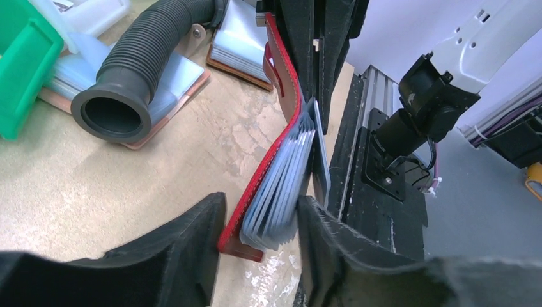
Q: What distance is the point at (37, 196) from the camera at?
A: Depth: 19.9 cm.
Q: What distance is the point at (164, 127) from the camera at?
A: Depth: 28.7 cm.
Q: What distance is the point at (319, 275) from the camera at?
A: Depth: 8.8 cm.
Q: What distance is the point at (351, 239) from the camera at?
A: Depth: 8.5 cm.
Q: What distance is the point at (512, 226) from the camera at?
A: Depth: 49.2 cm.
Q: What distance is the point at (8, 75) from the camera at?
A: Depth: 19.8 cm.
